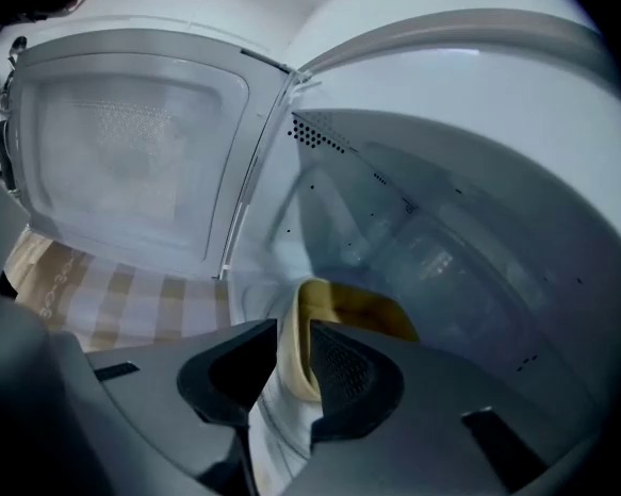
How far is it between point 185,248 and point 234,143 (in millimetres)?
124

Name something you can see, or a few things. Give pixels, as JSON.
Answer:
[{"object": "yellowish food container", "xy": [360, 309]}]

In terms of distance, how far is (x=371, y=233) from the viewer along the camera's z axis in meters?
0.266

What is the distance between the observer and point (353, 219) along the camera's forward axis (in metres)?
0.229

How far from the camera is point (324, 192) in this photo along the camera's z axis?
17.9cm

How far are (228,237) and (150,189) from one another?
91 millimetres

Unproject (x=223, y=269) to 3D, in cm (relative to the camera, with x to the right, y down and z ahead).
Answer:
(-11.0, 2.9, 18.5)

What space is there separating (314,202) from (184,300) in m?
0.199

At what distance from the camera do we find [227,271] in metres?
0.191

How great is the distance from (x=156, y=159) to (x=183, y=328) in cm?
17.5

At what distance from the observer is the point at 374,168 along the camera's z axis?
0.162 m

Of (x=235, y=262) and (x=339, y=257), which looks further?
(x=339, y=257)

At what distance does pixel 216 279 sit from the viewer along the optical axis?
192 mm

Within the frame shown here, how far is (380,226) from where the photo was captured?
260 mm

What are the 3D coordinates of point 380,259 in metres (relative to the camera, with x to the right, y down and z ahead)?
(0.144, 0.024, 0.319)

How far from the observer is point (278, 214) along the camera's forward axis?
165 millimetres

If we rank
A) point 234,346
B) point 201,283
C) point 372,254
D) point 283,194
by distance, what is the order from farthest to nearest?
point 372,254
point 201,283
point 283,194
point 234,346

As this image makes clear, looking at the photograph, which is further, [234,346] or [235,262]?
[235,262]
